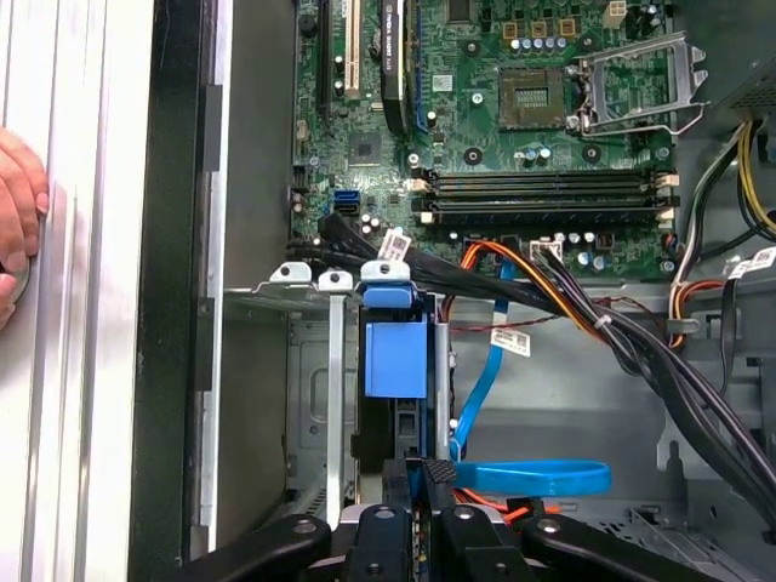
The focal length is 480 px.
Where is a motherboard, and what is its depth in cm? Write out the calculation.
Position in the image: (451, 126)
Edge pixels: (295, 140), (672, 140)
Span in the image = 672 - 295 = 377 px
Actual span ≈ 24.6 cm
Distance from the camera = focal length * actual span / span in the image = 480 * 24.6 / 377 = 31.3 cm
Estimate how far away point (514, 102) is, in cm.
31.7
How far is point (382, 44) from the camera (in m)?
0.256
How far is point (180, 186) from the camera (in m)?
0.165
